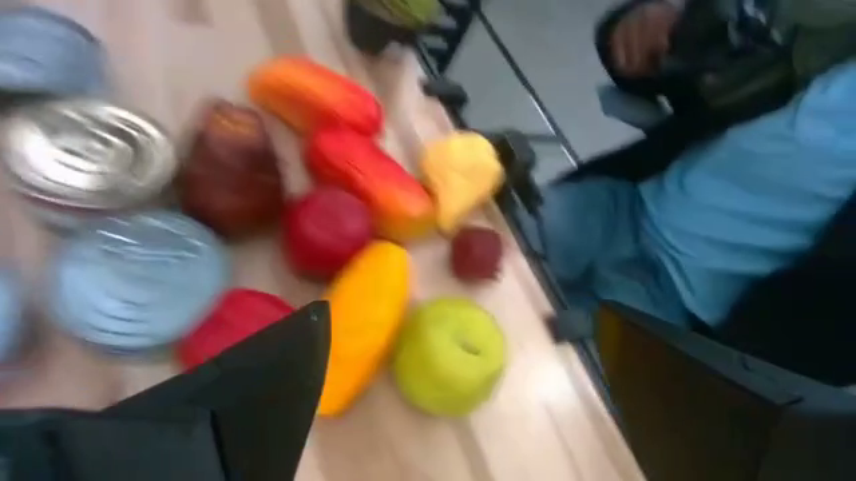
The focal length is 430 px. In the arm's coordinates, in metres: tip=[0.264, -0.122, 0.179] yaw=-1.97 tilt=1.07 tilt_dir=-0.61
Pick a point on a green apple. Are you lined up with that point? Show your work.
Green apple: pixel (452, 354)
Where the gripper would land if it went straight down: (330, 473)
Offset right in the image ≈ 0.053 m
Offset up in the image ≈ 0.056 m
Image right, in the arm's axes = (cos(yaw), sin(yaw)) = (cos(-1.97), sin(-1.97)) = (-0.389, -0.921)
Image up, in the arm's axes = (-sin(yaw), cos(yaw)) = (0.921, -0.389)
Move = offset right · image right + offset up · image up = 0.053 · (-0.389, -0.921) + 0.056 · (0.921, -0.389) = (0.031, -0.071) m
Target = tip + move = (0.264, -0.122) + (0.031, -0.071) = (0.295, -0.193) m
Length of the move = √(0.031² + (-0.071)²) = 0.077 m
Lined up (within 0.02 m)? 0.077 ≥ 0.02, so no
